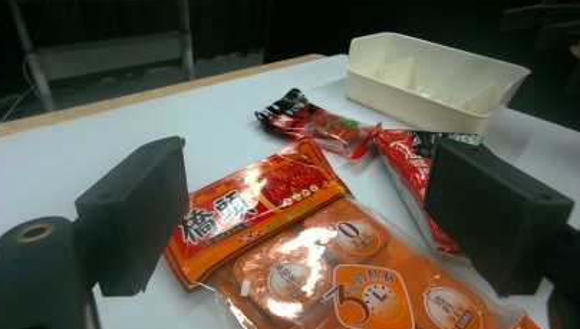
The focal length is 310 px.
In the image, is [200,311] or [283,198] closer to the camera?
[200,311]

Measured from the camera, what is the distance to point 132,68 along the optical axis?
2.063 meters

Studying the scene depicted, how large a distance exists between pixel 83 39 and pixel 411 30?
1804mm

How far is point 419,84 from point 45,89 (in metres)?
1.611

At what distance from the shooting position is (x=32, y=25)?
1570 mm

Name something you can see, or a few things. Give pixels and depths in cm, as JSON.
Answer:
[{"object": "orange pack", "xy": [320, 282], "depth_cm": 21.3}]

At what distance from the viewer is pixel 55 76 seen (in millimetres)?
1450

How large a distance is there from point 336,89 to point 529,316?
429 mm

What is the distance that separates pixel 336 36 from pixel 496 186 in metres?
1.537

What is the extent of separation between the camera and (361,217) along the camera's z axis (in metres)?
0.269

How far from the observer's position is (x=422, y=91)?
0.561 meters

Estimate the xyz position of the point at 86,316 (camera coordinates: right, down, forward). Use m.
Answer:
(-0.031, 0.023, 0.046)

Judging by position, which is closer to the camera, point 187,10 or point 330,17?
point 330,17

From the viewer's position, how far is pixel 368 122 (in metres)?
0.469

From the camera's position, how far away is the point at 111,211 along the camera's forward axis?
65 mm

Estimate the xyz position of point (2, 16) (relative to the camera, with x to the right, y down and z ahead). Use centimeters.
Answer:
(-137.0, -70.4, 147.1)

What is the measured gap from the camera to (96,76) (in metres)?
1.918

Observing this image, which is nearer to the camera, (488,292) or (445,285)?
(445,285)
